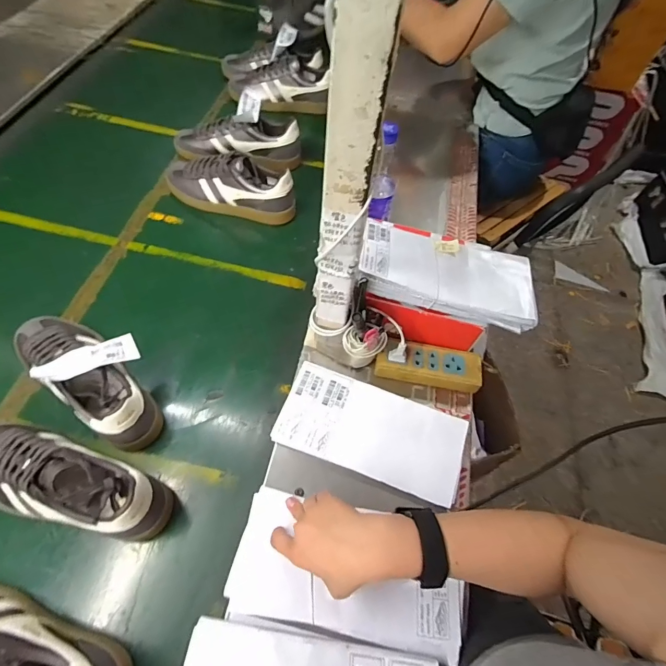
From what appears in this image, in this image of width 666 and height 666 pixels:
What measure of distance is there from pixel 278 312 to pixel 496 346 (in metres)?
1.049

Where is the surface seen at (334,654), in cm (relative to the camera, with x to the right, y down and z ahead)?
(0.1, 32.9, 39.9)

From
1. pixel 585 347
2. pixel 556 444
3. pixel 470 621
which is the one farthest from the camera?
pixel 585 347

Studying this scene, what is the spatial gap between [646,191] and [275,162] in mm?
1915

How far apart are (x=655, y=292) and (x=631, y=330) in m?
0.290

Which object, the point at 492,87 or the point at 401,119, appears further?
the point at 401,119

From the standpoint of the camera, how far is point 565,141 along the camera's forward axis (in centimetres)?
97.1

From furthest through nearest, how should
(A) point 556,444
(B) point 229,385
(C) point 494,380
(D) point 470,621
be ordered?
(A) point 556,444
(C) point 494,380
(B) point 229,385
(D) point 470,621

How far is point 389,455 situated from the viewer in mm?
526

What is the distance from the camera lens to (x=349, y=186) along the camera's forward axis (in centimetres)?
34.6

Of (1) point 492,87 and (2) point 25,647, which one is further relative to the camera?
(1) point 492,87

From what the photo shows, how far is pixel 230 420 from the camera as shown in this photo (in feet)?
1.868

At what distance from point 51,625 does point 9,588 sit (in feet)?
0.273

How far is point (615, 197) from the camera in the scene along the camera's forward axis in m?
1.789

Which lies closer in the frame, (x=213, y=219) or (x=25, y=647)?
(x=25, y=647)

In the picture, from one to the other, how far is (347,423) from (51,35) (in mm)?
1276

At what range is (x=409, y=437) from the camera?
21.18 inches

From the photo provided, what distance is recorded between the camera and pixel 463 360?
1.915 feet

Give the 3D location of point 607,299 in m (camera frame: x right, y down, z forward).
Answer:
(1.154, -0.141, 1.639)

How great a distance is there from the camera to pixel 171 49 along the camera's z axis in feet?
3.602

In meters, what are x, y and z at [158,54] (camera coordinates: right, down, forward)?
(-0.481, -0.770, 1.078)

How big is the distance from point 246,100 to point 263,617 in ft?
2.837

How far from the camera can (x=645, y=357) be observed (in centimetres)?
148.3
